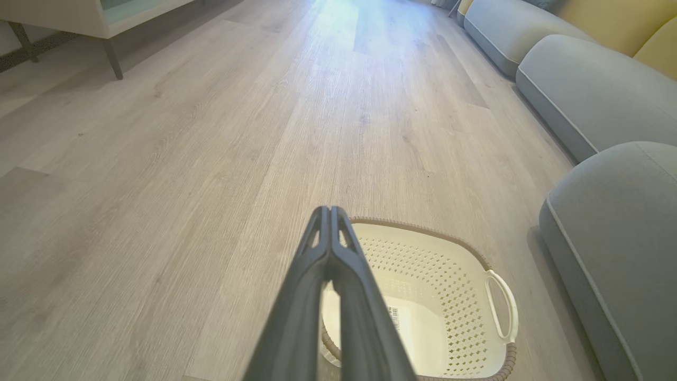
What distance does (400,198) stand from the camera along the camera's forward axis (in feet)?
2.437

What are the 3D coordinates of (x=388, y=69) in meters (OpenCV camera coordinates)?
(0.288, -0.621, 1.403)

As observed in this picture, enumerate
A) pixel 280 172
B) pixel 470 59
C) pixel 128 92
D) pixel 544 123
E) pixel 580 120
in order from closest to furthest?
pixel 280 172, pixel 128 92, pixel 580 120, pixel 544 123, pixel 470 59

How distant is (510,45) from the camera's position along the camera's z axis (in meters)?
1.642

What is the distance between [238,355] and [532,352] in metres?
0.582

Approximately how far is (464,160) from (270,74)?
855 mm

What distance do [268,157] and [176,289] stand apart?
1.323 feet

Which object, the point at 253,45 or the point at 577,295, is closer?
the point at 577,295

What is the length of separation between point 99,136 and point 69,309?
479 mm

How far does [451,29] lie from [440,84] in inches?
56.36

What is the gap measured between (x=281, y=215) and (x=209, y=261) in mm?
182

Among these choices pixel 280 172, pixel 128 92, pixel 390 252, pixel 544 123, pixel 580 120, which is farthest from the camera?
pixel 544 123

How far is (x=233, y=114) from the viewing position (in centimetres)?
85.7

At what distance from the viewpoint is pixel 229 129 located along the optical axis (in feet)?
2.645

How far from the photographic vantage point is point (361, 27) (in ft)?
6.037

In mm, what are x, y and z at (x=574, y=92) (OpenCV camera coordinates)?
(1092, -414, 1128)

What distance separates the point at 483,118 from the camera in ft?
4.000

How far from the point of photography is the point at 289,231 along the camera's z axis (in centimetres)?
60.3

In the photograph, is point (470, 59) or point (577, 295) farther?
point (470, 59)

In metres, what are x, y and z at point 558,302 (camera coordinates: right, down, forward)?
(0.542, 0.291, 0.603)

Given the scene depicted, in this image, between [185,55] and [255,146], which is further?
[185,55]

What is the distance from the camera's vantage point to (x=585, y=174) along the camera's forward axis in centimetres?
59.1

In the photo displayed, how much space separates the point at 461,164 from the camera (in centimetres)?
91.9
